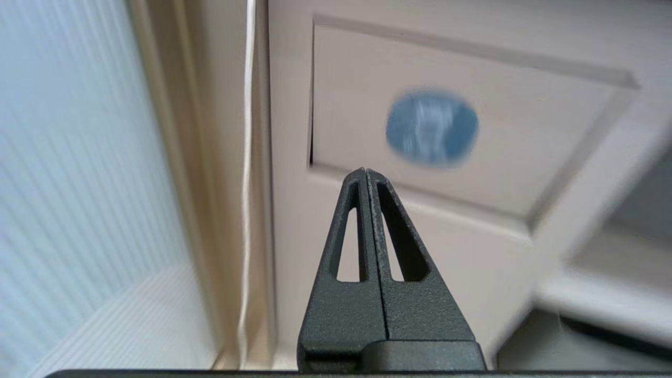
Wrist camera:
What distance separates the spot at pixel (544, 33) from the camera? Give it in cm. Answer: Approximately 28.3 cm.
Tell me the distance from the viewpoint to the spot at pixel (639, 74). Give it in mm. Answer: 281 mm or so.
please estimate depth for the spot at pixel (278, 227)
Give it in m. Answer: It's about 0.543 m away.
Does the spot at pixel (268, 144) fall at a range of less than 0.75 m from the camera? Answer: yes
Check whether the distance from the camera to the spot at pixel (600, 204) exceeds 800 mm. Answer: no
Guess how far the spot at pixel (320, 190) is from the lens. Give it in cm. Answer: Around 47.0 cm.
